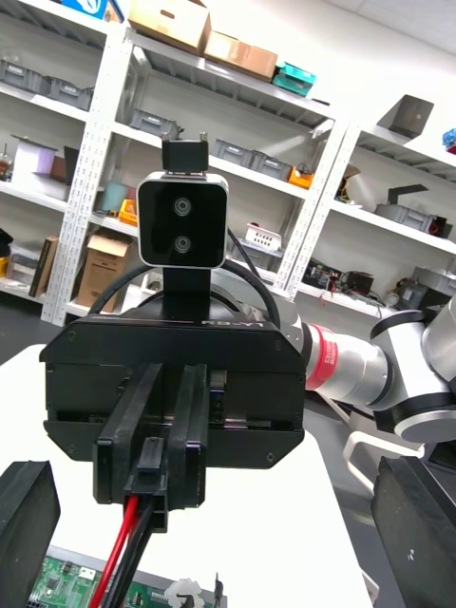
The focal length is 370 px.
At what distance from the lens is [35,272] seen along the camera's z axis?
221.1 centimetres

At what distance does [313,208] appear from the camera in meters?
2.279

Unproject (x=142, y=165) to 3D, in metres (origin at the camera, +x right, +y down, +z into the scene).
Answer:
(-0.561, -0.941, 2.550)

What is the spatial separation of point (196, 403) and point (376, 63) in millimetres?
2839

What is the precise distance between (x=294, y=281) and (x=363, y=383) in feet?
6.745

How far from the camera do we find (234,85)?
2165mm

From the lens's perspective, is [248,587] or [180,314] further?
[248,587]

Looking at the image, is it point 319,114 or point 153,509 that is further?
point 319,114

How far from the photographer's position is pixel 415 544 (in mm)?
83

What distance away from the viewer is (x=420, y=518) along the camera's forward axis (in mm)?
81

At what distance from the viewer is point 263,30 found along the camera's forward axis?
2265 mm

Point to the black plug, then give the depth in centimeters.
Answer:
[152, 491], 9.6 centimeters

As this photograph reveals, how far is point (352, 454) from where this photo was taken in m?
1.135

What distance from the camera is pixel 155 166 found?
100.45 inches

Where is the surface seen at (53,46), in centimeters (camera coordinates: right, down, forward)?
(-105.2, -158.1, 226.5)

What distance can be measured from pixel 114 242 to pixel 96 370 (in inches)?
90.92

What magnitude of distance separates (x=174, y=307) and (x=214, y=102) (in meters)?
2.620

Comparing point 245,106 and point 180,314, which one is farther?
point 245,106
